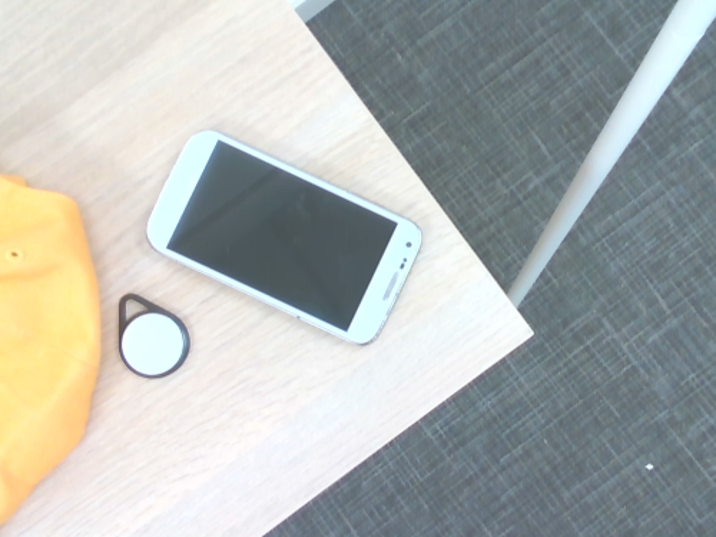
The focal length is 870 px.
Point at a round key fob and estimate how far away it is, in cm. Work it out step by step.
Pixel: (152, 341)
Endpoints: (153, 304), (153, 378)
Size in pixels = 378 - 304 = 74 px
True size ~ 3.8 cm
Depth = focal length * true size / size in pixels = 870 * 3.8 / 74 = 44.7 cm
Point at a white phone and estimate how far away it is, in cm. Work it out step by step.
Pixel: (282, 238)
Endpoints: (164, 182), (400, 290)
Size in pixels = sqrt((400 - 164)**2 + (290 - 182)**2) = 260 px
True size ~ 13.3 cm
Depth = focal length * true size / size in pixels = 870 * 13.3 / 260 = 44.5 cm
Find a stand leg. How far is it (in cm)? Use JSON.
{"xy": [639, 113], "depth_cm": 58.0}
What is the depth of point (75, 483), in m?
0.445
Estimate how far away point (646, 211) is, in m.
1.230
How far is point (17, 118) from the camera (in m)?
0.450
